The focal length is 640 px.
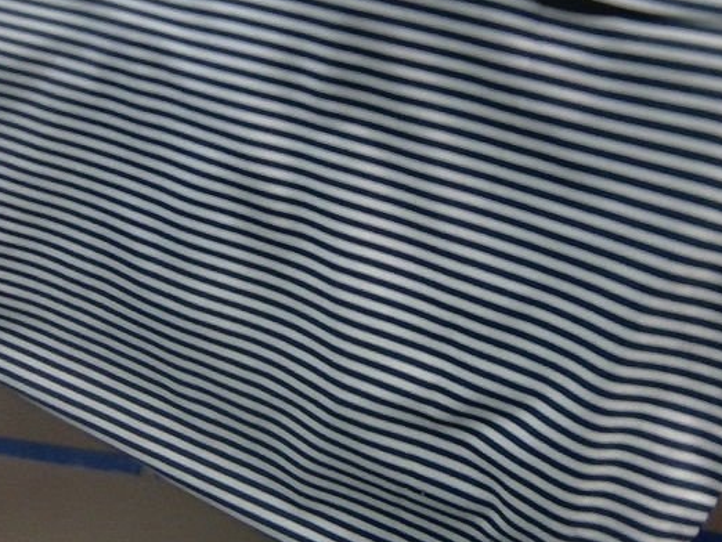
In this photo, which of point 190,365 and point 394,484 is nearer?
point 394,484

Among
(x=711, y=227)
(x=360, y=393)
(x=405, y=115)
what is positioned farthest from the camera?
(x=360, y=393)

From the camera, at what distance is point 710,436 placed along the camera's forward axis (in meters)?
0.22

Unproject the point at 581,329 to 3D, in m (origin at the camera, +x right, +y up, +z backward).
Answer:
(0.078, -0.021, -0.225)

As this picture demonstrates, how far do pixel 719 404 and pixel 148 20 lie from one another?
26.0cm

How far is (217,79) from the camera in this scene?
25.4cm

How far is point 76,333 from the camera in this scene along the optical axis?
30.2 cm

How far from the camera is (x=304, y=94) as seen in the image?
24.6 cm

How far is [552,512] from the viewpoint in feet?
0.78

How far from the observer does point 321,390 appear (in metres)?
0.26

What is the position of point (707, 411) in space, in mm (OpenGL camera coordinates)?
(119, -48, -216)

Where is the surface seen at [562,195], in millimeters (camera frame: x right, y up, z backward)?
(70, 26, -220)

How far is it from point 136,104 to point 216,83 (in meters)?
0.04

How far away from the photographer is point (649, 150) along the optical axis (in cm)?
20.8

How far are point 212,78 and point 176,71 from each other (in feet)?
0.06

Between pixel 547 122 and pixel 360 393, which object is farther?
pixel 360 393

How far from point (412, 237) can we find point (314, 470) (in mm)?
109

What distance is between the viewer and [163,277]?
28.0 cm

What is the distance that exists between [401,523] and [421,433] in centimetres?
4.2

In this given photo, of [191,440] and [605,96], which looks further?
[191,440]

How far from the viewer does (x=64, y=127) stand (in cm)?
28.6

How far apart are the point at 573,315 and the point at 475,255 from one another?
4.1cm

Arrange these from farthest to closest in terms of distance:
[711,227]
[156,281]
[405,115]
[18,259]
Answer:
[18,259] > [156,281] > [405,115] > [711,227]
